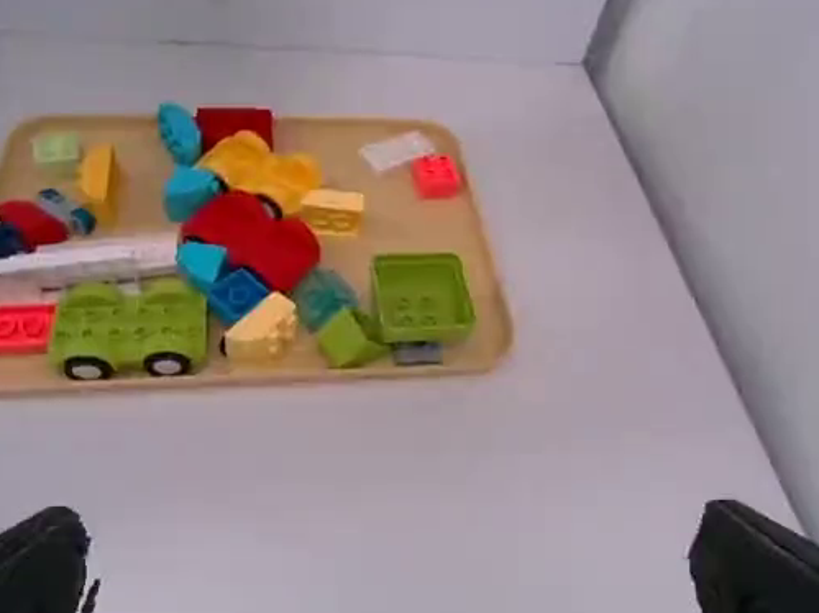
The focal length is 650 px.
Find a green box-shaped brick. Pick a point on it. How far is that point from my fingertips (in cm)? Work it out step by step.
Where the fingertips would meet: pixel (393, 540), depth ≈ 9.5 cm
Green box-shaped brick: pixel (424, 299), depth ≈ 44.2 cm
Forward = object depth - fingertip depth = 44.2 - 9.5 = 34.7 cm
Right of the fingertips ≈ 2.3 cm
Down from the fingertips ≈ -3.9 cm
Distance = √(forward² + right² + down²) = √(34.7² + 2.3² + (-3.9)²) = 35.0 cm
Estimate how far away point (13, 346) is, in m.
0.406
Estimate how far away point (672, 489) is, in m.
0.422
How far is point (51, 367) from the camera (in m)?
0.407
